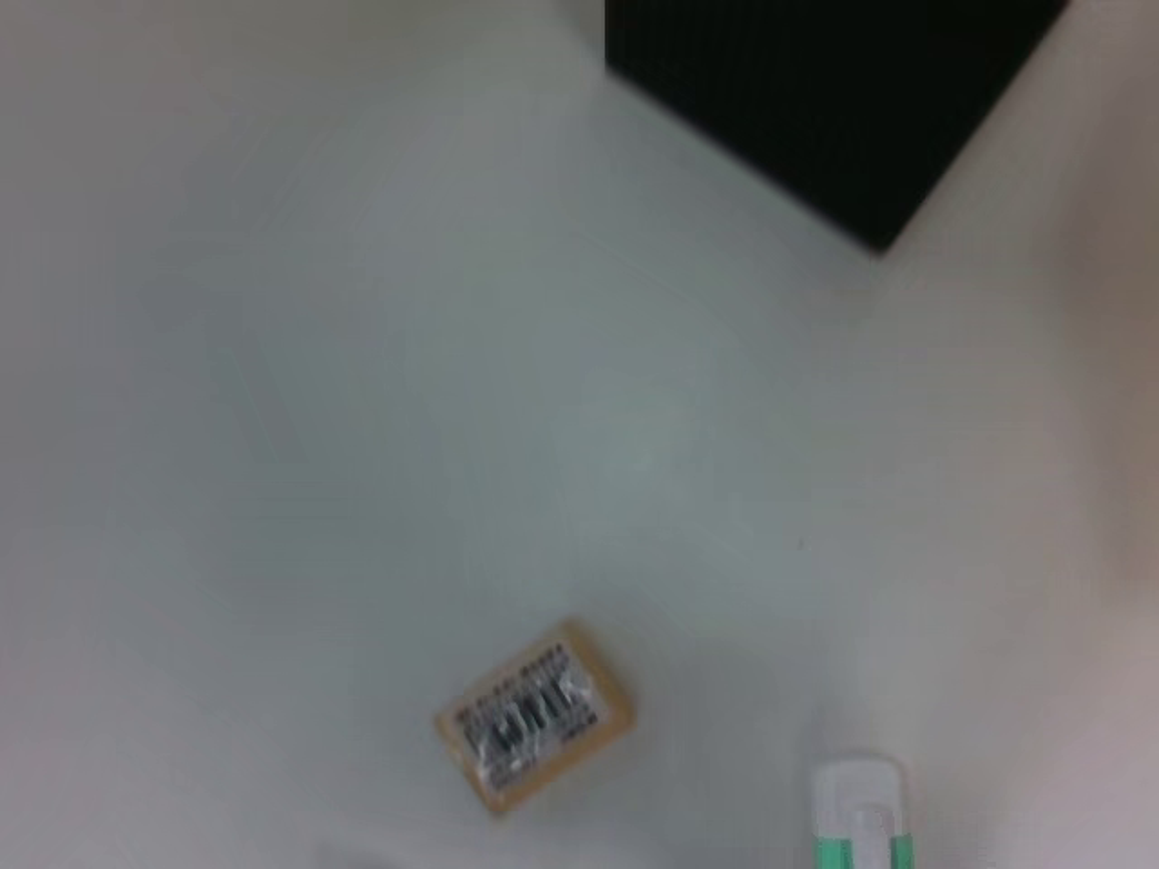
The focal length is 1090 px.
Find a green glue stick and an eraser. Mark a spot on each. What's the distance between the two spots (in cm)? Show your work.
Green glue stick: pixel (855, 819), depth ≈ 20.5 cm
Eraser: pixel (535, 710), depth ≈ 20.4 cm
Offset in the image plane ≈ 6.3 cm
Depth offset = 20.5 - 20.4 = 0.1 cm
Straight-line distance = √(offset in the image plane² + depth offset²) = √(6.3² + 0.1²) = 6.3 cm
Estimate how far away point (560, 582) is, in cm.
21.8
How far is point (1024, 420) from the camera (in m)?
0.22
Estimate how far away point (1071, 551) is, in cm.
21.7
